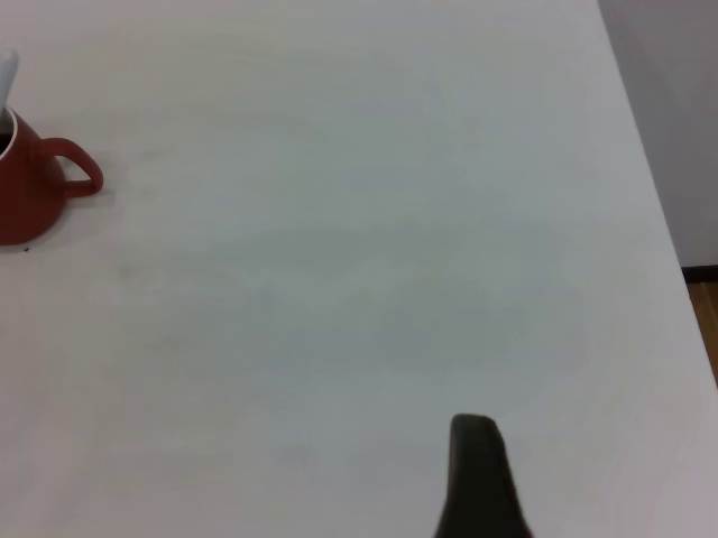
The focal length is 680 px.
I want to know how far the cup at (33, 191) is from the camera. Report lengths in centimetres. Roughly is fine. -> About 51 centimetres.
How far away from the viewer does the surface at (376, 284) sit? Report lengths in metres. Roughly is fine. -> About 0.53 metres.
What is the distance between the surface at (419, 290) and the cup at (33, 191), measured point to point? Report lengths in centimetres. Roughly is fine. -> About 30 centimetres.
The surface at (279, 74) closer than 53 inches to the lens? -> Yes.
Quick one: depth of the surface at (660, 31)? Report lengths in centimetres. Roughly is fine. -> About 71 centimetres.
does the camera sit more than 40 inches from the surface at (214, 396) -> No.
